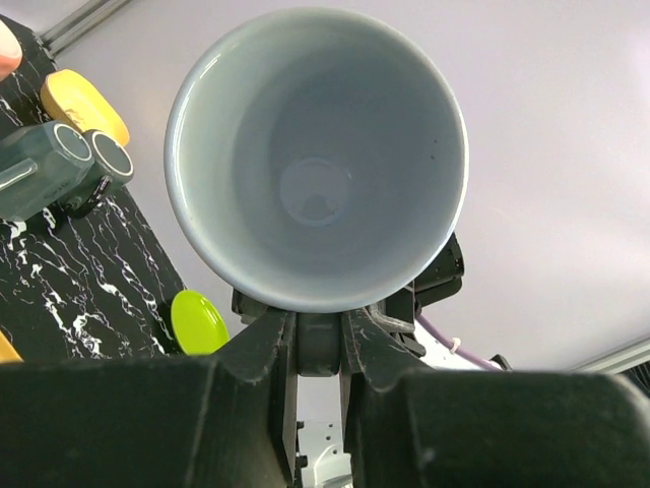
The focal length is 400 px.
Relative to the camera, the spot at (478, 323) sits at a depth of 76 centimeters.
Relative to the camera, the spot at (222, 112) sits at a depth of 12 centimeters.
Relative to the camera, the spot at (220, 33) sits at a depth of 72 centimeters.
